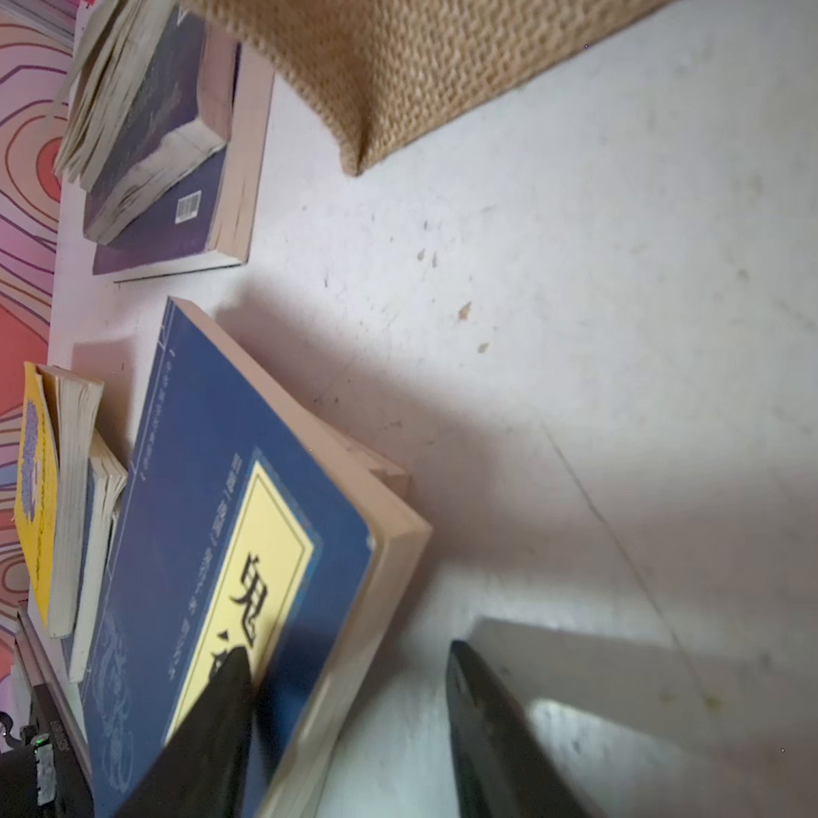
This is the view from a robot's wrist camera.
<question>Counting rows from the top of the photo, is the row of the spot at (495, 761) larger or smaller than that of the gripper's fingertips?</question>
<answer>larger</answer>
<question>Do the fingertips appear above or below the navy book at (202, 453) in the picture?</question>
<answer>below</answer>
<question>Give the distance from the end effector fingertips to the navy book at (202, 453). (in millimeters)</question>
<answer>74</answer>
